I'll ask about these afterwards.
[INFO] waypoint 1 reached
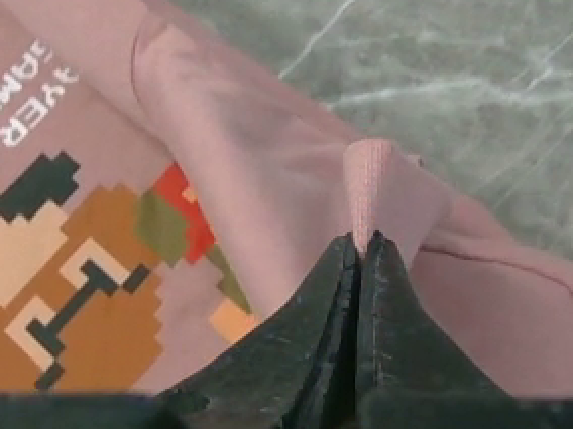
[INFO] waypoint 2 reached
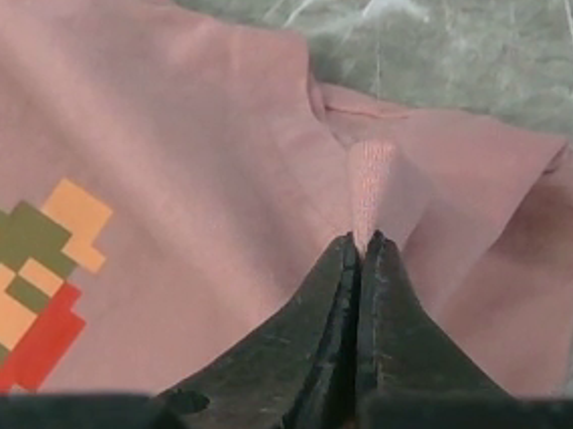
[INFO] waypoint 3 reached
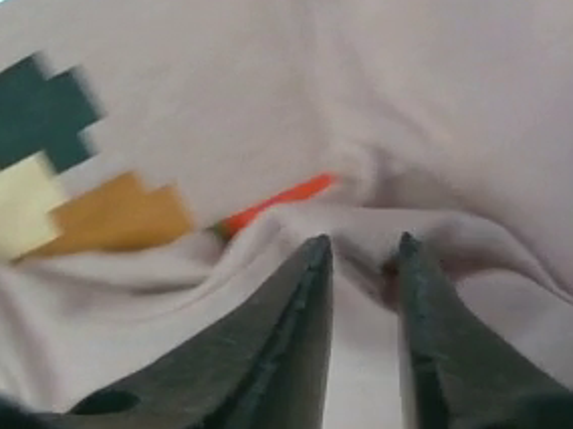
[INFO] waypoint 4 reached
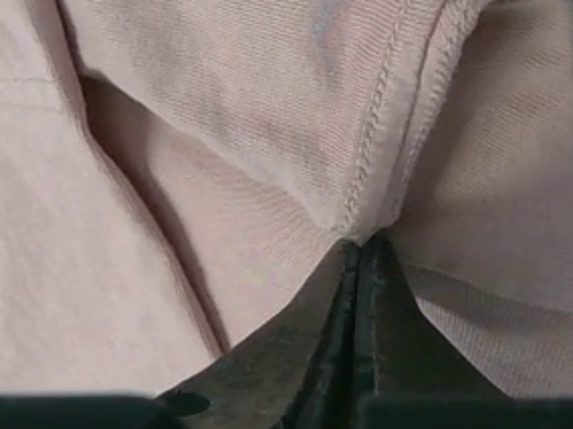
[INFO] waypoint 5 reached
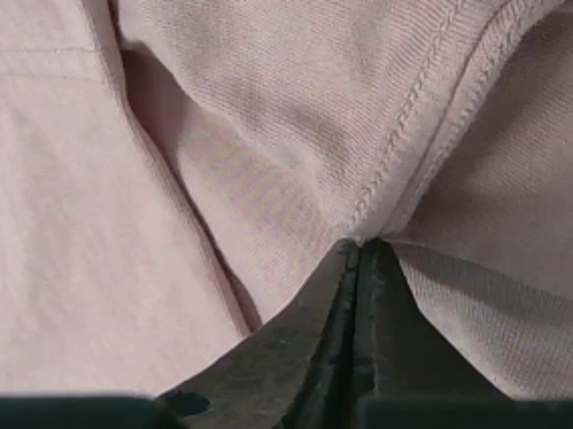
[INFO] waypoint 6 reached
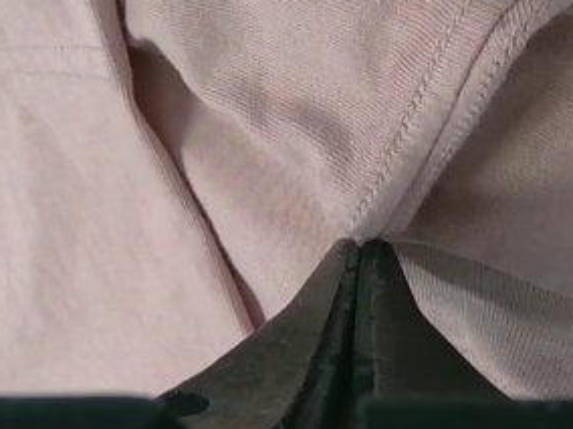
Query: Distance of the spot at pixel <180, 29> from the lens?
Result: 150 millimeters.
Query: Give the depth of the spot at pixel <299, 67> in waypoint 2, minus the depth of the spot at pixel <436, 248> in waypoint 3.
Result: 101 millimeters.
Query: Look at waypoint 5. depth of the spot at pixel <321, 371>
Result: 86 millimeters.
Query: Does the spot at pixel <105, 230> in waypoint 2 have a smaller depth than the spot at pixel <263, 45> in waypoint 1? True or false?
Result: True.
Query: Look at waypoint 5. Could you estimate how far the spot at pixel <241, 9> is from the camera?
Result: 139 millimeters.
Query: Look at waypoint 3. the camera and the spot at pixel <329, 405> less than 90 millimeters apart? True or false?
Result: False.
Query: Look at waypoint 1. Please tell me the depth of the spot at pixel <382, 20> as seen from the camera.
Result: 382 millimeters.
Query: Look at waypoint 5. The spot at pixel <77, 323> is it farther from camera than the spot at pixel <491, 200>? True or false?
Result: True.
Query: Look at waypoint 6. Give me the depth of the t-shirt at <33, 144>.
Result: 203 millimeters.
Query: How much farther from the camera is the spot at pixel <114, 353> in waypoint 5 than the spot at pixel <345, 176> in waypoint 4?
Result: 98 millimeters.
